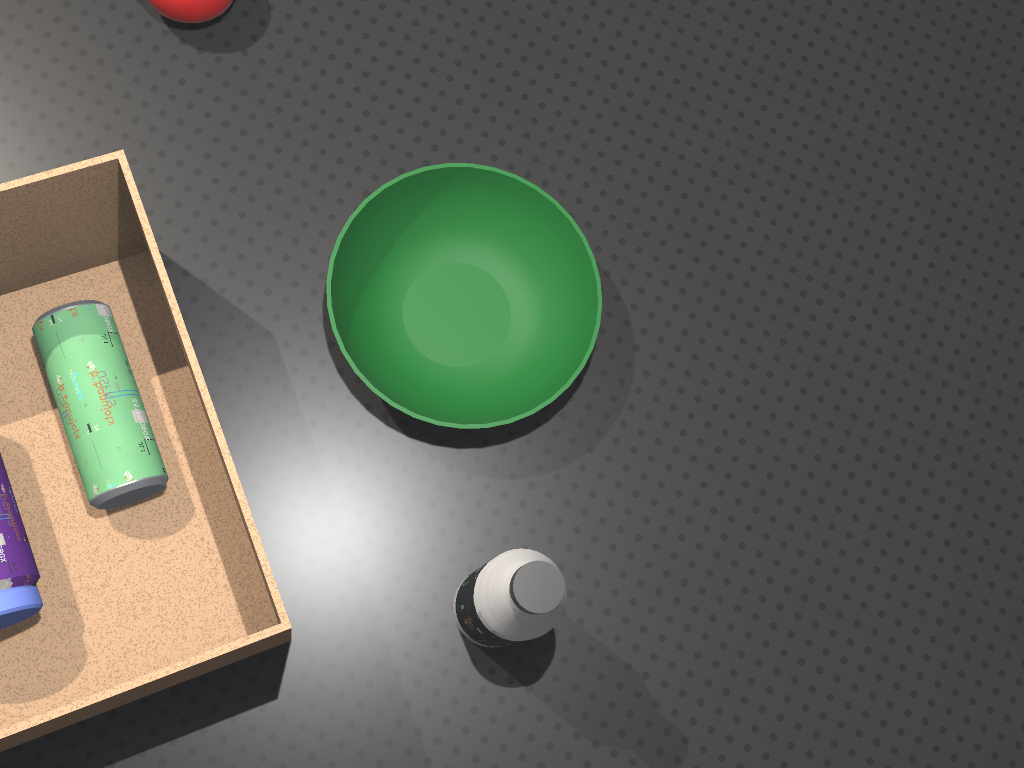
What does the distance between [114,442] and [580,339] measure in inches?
12.84

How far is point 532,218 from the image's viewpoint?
0.943 m

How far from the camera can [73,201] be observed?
2.615 feet

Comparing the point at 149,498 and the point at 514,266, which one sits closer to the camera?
the point at 149,498

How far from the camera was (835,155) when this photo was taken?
1038mm

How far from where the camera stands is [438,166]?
0.917 meters

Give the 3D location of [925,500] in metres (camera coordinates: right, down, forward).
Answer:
(0.315, 0.089, 0.981)

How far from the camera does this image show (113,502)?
2.789 feet

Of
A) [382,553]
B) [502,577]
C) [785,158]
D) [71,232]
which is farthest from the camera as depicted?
[785,158]

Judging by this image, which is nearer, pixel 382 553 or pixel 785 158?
pixel 382 553

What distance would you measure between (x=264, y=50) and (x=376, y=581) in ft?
1.346

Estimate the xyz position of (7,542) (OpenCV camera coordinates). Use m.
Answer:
(-0.313, 0.098, 0.797)

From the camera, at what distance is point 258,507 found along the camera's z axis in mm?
897

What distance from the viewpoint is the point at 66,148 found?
36.77 inches

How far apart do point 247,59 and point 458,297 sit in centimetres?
24.3

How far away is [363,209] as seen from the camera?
0.902 meters

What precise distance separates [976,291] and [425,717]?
54.8cm
